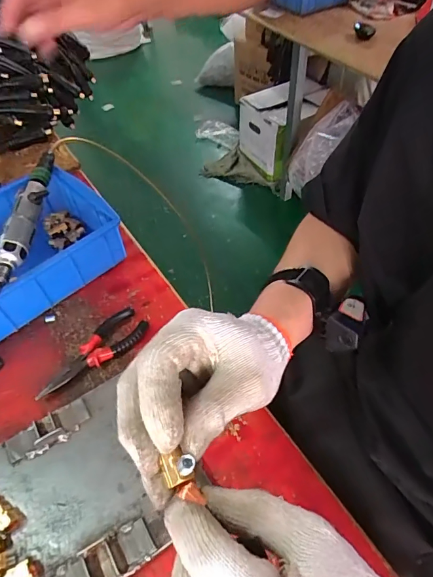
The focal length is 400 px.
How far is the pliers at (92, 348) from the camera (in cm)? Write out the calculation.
Opposite edges: (35, 399), (148, 321)
True size parallel to the image plane ≈ 17.9 cm
Size in the image = √((148 - 35)² + (399 - 321)²) = 137 px
Depth = focal length × true size / size in the image = 400 × 17.9 / 137 = 52.3 cm
